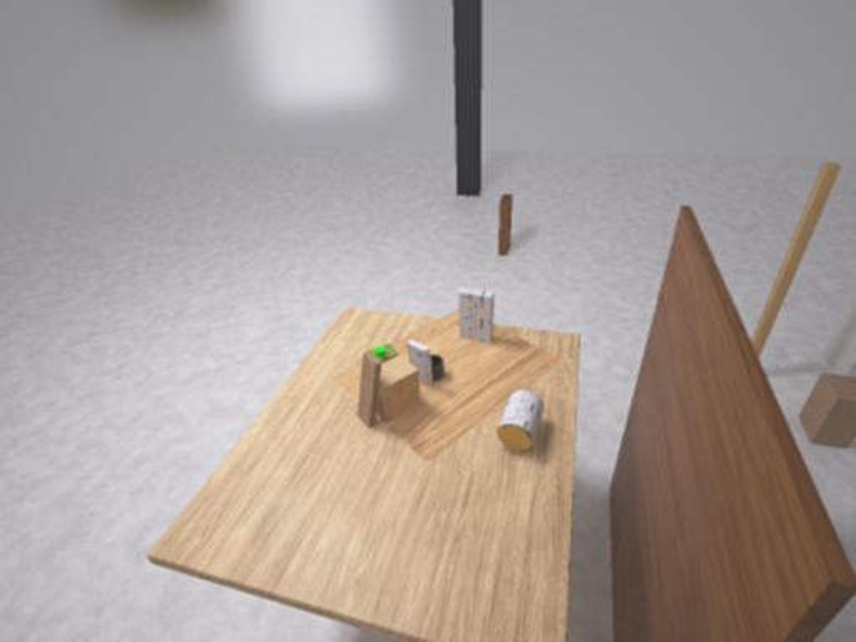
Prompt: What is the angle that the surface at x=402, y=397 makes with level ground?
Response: 90 deg.

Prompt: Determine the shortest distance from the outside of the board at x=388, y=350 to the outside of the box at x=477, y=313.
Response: 0.18 metres.

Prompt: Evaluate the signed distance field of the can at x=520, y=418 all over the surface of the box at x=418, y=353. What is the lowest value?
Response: 0.20 metres.

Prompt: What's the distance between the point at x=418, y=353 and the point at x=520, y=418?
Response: 0.29 metres.

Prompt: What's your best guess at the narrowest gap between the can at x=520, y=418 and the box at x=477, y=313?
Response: 0.25 metres.

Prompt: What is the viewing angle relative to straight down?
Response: 56 deg.

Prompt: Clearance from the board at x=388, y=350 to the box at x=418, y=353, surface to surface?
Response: 0.09 metres.

